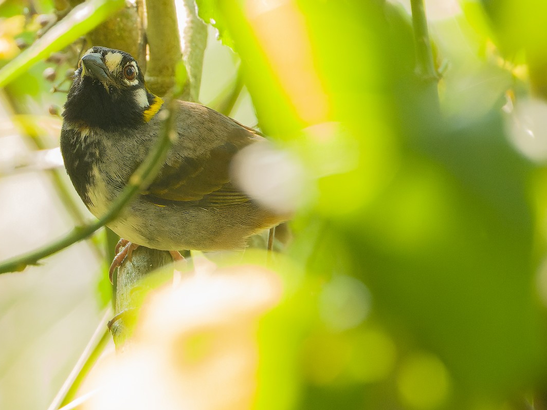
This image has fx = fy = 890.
Prompt: how far is the bird at pixel <182, 175> from the surface at <381, 277> in real life
A rough figure will do.
Response: Just about 257 millimetres.

Prompt: Please report the distance between the lens and the bird at pixel <182, 175>. A rough figure will do.
Response: It's 456 millimetres away.

Prompt: i need the depth for the surface at <381, 277>
A rough figure will do.
Response: It's 210 millimetres away.

Prompt: Work out how far the surface at <430, 81> is from the camera's viewpoint. A rough figure will do.
Response: About 216 millimetres.

Prompt: 300 millimetres — is the surface at <412, 182> closer than that to the camera? True or false?
Response: True

Prompt: Estimate how far from the lens the surface at <77, 258> is. A rough figure will do.
Response: Roughly 634 millimetres from the viewpoint.

